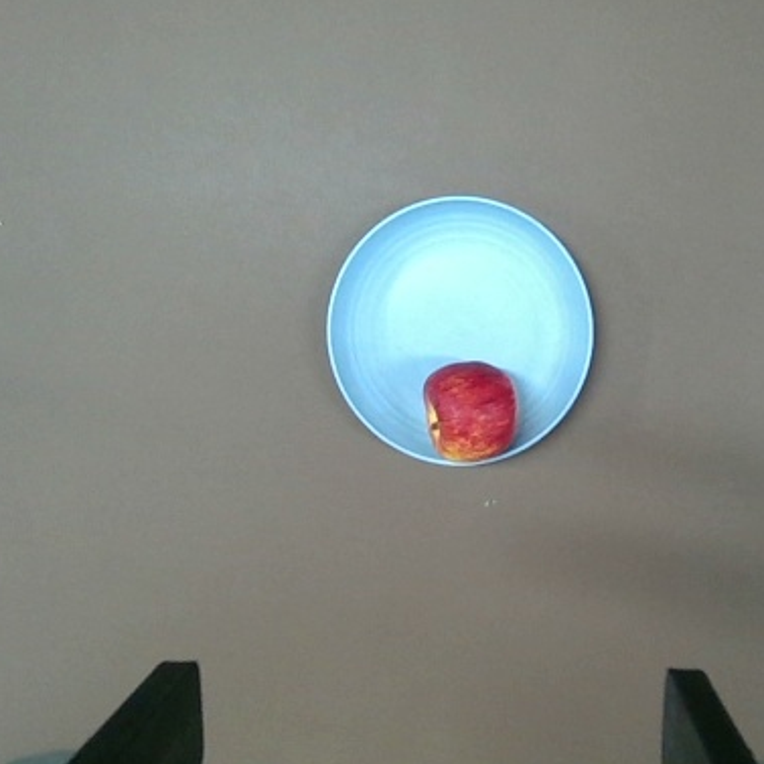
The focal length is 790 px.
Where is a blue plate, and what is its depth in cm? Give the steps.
Position in the image: (461, 278)
Edges: (329, 331), (592, 331)
Size in the image = 592 - 329 = 263 px
Physical size ~ 19.9 cm
Distance = focal length * physical size / size in the image = 790 * 19.9 / 263 = 59.8 cm
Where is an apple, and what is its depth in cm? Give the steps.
Position in the image: (469, 398)
Edges: (465, 364), (479, 460)
Size in the image = sqrt((479 - 465)**2 + (460 - 364)**2) = 97 px
Physical size ~ 6.9 cm
Distance = focal length * physical size / size in the image = 790 * 6.9 / 97 = 56.2 cm
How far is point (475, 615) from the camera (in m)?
0.64
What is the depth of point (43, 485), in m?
0.66
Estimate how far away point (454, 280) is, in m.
0.60
